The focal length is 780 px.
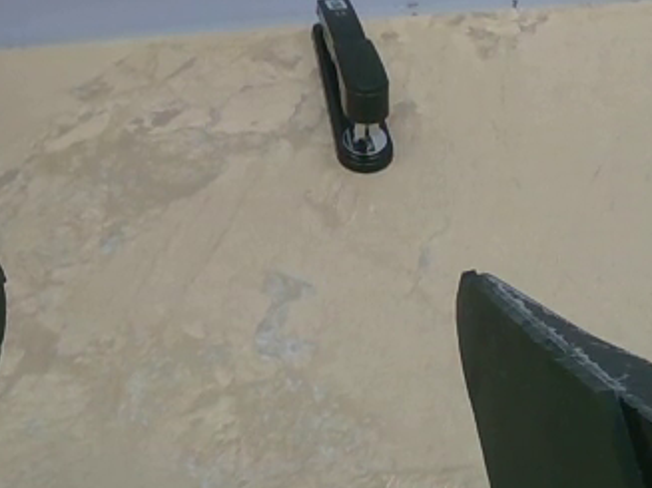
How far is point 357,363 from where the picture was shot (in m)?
0.418

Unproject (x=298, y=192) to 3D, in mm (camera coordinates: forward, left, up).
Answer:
(490, 18, 33)

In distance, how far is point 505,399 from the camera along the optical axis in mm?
126

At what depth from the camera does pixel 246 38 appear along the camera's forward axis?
587mm

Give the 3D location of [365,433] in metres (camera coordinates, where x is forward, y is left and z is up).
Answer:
(0.394, -0.019, -0.092)

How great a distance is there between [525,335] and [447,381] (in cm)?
30.3

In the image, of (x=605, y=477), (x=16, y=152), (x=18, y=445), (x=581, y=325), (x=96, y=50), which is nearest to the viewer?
(x=605, y=477)

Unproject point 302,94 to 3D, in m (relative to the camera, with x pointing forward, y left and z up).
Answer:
(0.548, 0.017, 0.107)

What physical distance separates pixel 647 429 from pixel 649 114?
0.493 meters

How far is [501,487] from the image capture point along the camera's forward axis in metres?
0.128

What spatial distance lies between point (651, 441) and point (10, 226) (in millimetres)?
458

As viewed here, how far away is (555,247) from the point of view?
1.516 ft

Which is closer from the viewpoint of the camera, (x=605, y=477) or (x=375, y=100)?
(x=605, y=477)

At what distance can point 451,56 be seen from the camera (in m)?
0.570

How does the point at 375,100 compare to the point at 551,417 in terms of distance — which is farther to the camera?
the point at 375,100

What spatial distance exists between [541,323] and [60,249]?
0.397 meters

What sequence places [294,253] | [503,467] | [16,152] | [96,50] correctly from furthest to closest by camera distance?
[96,50]
[16,152]
[294,253]
[503,467]

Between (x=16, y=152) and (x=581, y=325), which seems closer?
(x=581, y=325)

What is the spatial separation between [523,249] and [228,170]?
190 millimetres

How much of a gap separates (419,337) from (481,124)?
172mm

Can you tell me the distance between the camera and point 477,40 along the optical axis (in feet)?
1.908

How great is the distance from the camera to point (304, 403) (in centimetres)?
40.4

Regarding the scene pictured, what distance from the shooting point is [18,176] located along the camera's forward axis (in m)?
0.502
